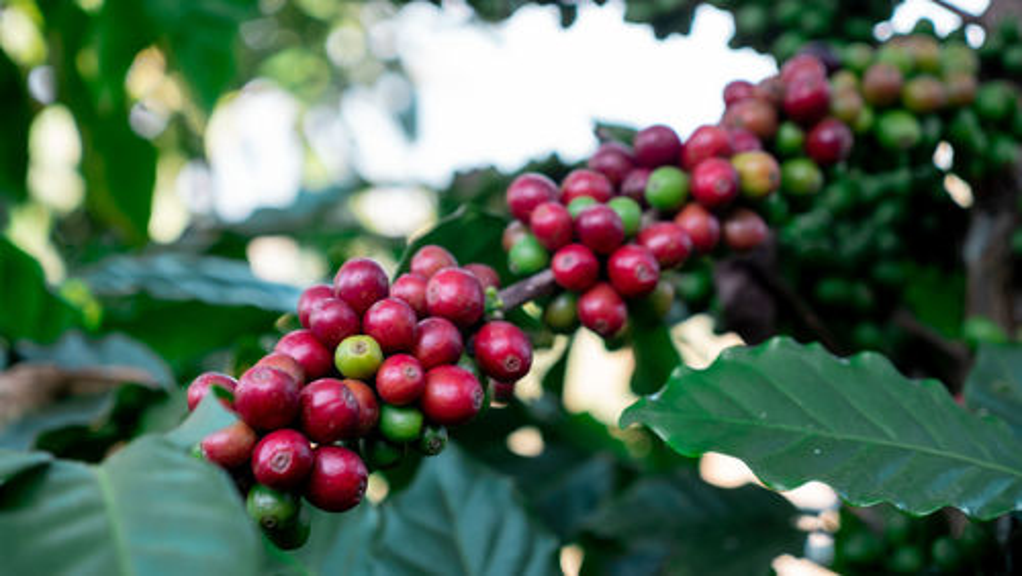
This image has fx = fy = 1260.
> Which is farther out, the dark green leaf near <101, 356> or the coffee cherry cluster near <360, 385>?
dark green leaf
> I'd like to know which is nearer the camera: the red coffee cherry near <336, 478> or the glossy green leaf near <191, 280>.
red coffee cherry
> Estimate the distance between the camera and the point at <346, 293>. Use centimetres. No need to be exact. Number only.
29
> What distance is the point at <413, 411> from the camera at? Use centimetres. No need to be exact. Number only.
28
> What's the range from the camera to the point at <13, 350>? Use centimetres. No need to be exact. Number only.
50
